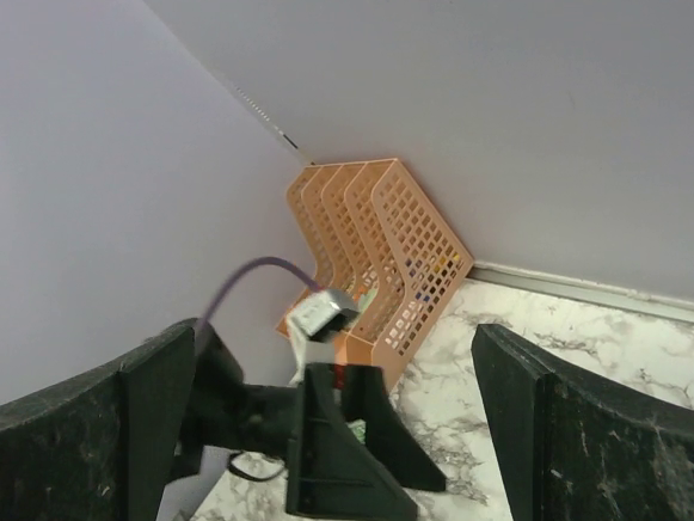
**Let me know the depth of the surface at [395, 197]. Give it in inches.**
31 in

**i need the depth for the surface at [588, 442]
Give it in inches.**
3 in

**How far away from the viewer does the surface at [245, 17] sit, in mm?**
730 mm

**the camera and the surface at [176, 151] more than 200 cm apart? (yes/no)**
No

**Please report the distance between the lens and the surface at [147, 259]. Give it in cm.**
90 cm

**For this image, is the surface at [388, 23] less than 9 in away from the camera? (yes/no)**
No

